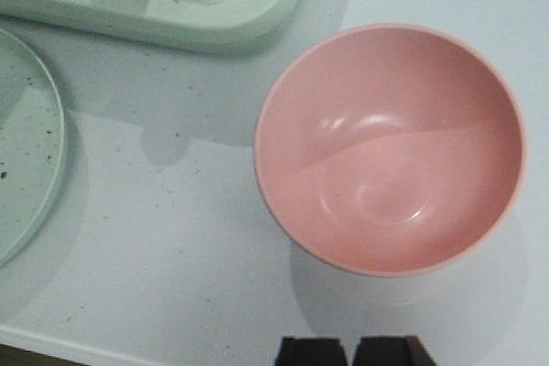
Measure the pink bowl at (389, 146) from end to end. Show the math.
True span ≈ 13.5 cm
Endpoints: (297, 242), (480, 58)
Span in pixels = √((480 - 297)² + (242 - 58)²) = 260 px
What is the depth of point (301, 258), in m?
0.32
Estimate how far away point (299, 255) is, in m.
0.32
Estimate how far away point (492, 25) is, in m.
0.35
